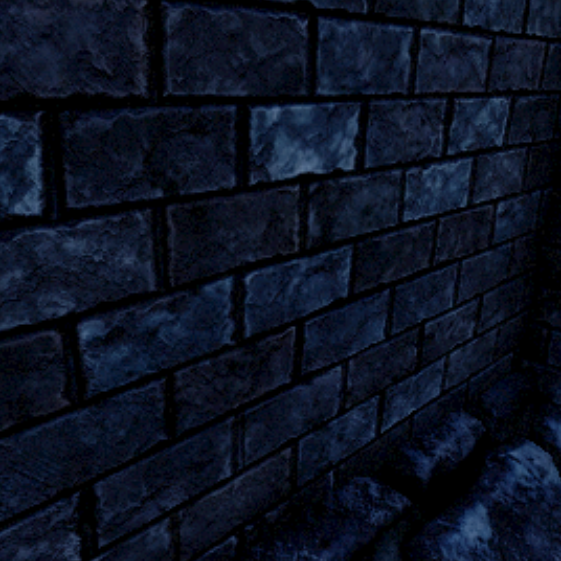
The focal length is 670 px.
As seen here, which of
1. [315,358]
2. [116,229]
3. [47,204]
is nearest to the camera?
[47,204]

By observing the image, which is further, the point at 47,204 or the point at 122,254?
the point at 122,254

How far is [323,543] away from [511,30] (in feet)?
5.80

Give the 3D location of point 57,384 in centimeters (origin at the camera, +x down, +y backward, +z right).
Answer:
(20, -131, -42)

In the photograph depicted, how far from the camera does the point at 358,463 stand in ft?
7.30

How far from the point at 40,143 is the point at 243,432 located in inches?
35.2

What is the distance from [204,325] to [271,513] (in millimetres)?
707

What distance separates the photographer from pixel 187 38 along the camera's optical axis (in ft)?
4.37

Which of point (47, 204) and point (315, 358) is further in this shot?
point (315, 358)

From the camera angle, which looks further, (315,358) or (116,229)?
(315,358)

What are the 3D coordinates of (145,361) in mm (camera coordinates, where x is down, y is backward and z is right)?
(177, -1446, -280)

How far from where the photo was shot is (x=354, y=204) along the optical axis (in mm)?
1844

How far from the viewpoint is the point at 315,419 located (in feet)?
6.45

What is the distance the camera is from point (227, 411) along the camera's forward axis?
1.67 m

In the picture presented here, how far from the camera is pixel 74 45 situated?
1178 mm

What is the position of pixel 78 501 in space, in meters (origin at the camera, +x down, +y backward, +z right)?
(0.47, -1.41, -0.41)

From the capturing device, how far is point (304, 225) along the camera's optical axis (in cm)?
171

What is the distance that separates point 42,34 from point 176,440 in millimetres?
888

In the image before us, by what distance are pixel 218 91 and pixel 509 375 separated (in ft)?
7.26

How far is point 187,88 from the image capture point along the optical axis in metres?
1.36

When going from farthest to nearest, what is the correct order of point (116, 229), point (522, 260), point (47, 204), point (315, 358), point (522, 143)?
1. point (522, 260)
2. point (522, 143)
3. point (315, 358)
4. point (116, 229)
5. point (47, 204)

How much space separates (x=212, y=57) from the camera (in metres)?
1.39

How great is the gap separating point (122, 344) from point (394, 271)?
0.98m
